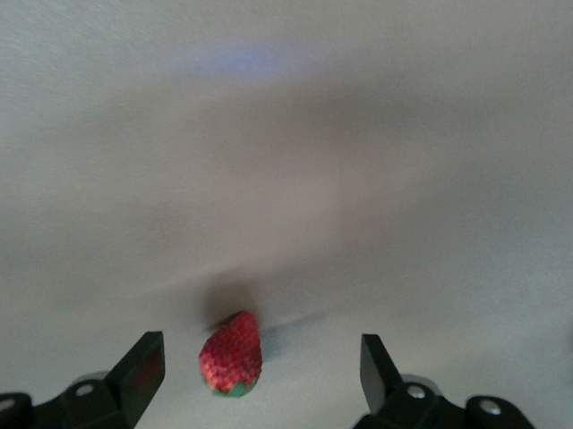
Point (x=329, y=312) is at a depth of 18.6 cm.
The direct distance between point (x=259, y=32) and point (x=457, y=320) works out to 18.2 cm.
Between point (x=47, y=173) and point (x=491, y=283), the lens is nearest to point (x=47, y=173).
